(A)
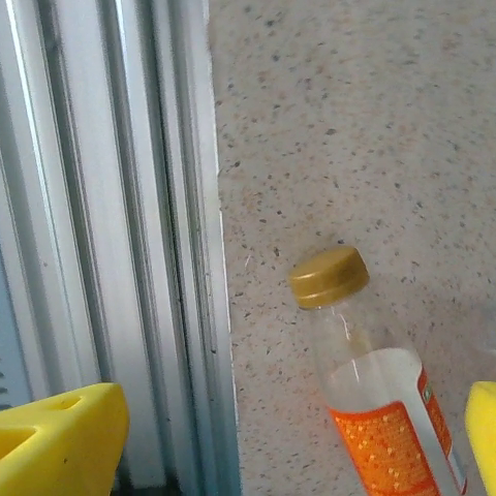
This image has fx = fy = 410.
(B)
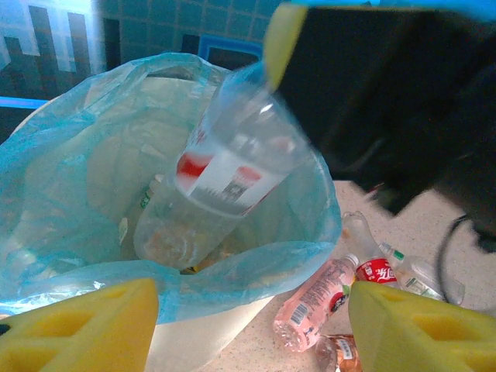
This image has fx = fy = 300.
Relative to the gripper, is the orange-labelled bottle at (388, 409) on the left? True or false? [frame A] False
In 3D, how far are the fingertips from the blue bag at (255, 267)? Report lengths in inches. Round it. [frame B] 4
